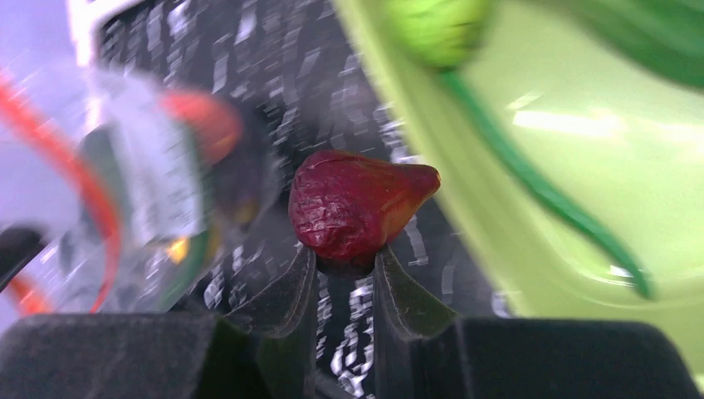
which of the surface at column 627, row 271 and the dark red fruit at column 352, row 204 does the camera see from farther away The surface at column 627, row 271.
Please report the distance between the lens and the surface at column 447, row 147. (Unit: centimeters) 23.5 centimeters.
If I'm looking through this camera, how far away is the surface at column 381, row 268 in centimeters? 11.3 centimeters.
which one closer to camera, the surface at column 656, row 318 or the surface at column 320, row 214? The surface at column 320, row 214.
